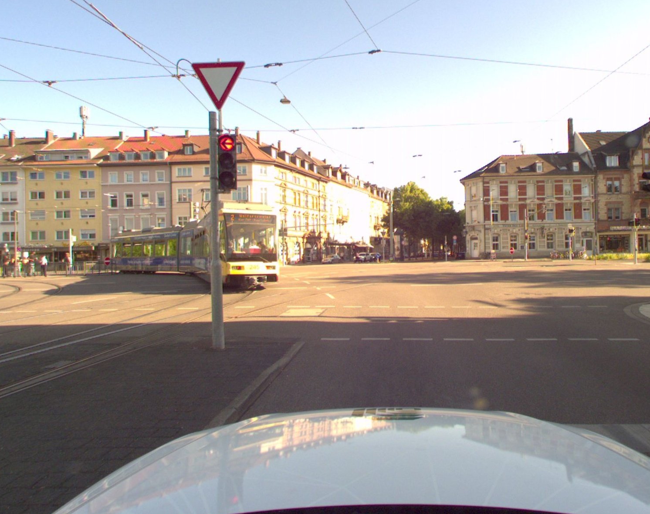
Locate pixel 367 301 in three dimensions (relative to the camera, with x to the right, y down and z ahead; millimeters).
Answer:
(1255, 1207, 11582)

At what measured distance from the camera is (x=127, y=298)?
14.9m

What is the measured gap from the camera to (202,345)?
6.84m

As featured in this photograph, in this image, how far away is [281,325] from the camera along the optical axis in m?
8.32

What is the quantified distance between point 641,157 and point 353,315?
60.7 meters

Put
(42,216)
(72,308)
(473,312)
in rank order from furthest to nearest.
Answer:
(42,216)
(72,308)
(473,312)

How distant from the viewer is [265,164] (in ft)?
198

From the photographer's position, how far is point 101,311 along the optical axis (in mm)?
11533

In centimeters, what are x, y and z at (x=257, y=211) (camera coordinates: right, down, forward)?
(-236, -166, 1608)

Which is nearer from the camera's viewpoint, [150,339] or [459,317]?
[150,339]

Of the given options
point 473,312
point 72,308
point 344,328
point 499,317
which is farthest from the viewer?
point 72,308

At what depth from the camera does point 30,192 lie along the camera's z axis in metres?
64.6

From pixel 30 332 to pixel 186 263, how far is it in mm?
19506

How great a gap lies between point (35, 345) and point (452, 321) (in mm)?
7290

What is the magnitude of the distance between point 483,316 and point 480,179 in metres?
50.8

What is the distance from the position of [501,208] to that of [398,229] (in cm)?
1598

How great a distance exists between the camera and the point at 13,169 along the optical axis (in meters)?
64.7

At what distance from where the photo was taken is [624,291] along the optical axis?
12.5 meters

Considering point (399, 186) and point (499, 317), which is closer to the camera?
point (499, 317)

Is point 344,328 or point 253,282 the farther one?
point 253,282

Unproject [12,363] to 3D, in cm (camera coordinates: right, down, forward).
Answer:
(-409, 139, 631)

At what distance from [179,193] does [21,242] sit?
22965mm

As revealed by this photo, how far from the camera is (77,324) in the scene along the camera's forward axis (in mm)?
9574
